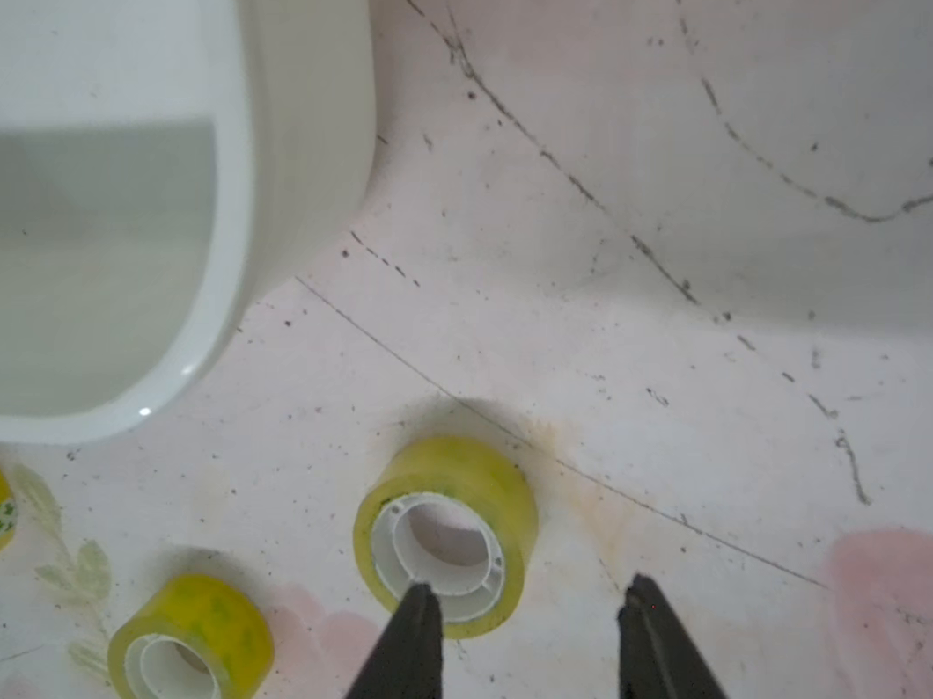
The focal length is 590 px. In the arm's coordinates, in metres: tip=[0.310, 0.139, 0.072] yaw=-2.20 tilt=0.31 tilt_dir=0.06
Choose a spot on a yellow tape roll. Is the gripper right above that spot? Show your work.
Yellow tape roll: at (459, 498)
Spot straight below the gripper: (574, 435)
Error right in the image ≈ -0.025 m
Error up in the image ≈ -0.010 m
Image right, in the arm's axes = (cos(yaw), sin(yaw)) = (cos(-2.20), sin(-2.20)) = (-0.589, -0.808)
Image up, in the arm's axes = (-sin(yaw), cos(yaw)) = (0.808, -0.589)
Move = error right * image right + error up * image up = -0.025 * (-0.589, -0.808) + (-0.010) * (0.808, -0.589) = (0.007, 0.026) m
Target = tip + move = (0.310, 0.139) + (0.007, 0.026) = (0.317, 0.165) m
Length of the move = sqrt(0.007^2 + 0.026^2) = 0.027 m
Lined up (within 0.02 m)? 0.027 >= 0.02, so no
